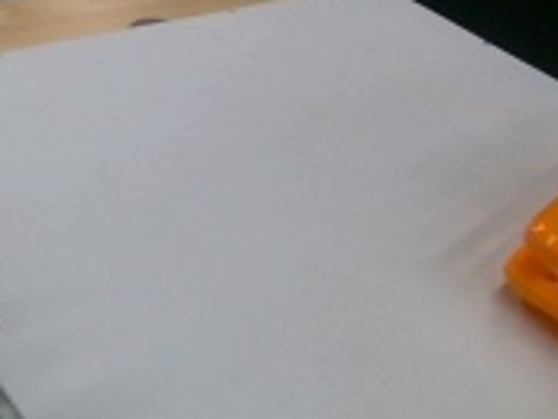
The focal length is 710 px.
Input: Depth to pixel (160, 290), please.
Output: About 30.0 cm.
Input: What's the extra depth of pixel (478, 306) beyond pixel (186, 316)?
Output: About 5.5 cm.
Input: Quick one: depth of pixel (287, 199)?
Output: About 37.3 cm.
